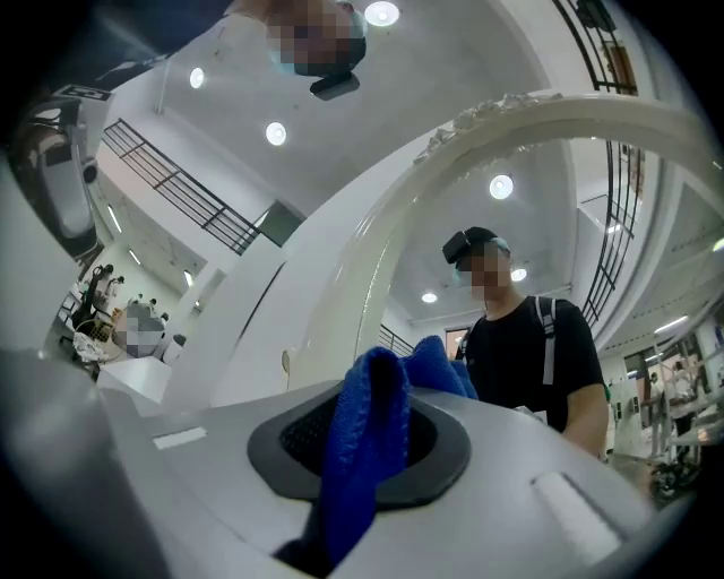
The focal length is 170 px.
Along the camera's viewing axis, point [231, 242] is 315 cm out.
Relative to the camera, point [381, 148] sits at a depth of 299 cm.
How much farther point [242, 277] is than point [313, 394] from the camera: 82 cm.
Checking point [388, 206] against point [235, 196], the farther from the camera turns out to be point [235, 196].
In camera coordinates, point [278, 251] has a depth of 112 cm.
